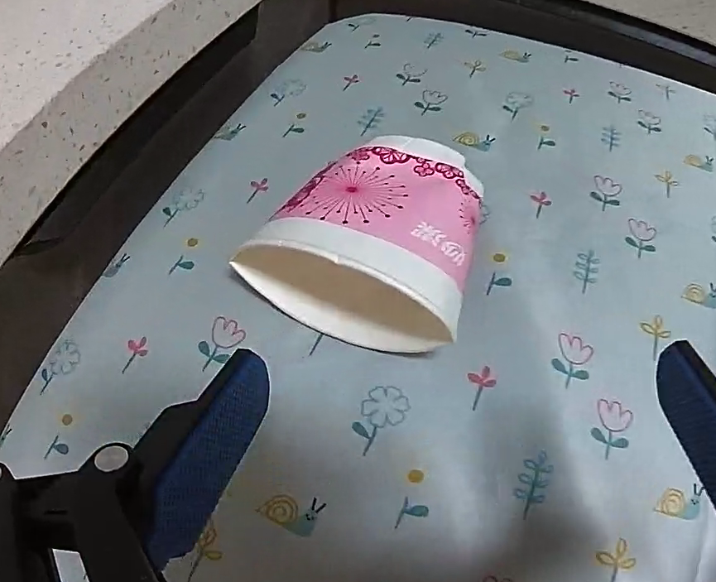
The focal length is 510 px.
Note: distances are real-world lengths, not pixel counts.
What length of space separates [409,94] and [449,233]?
0.130 m

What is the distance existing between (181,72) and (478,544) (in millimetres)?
250

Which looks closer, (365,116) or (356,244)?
(356,244)

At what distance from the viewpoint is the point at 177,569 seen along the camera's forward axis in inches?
5.85

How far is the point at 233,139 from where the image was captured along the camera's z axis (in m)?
0.259

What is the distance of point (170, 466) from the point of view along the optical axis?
0.080 meters

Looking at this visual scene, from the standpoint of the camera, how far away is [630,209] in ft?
0.723

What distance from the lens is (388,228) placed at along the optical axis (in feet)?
0.569

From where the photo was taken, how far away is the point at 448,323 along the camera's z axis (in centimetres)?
16.4

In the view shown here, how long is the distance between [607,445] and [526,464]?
0.031 m

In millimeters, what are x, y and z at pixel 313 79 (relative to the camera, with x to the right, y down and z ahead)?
(-30, -124, 287)

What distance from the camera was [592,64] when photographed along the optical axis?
11.39 inches

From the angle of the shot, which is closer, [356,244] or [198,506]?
[198,506]

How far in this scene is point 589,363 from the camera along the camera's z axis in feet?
0.592

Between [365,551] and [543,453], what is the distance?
6.9cm

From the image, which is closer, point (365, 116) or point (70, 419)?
point (70, 419)

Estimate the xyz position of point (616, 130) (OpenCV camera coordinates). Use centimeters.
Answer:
(14.6, -8.9, 25.2)
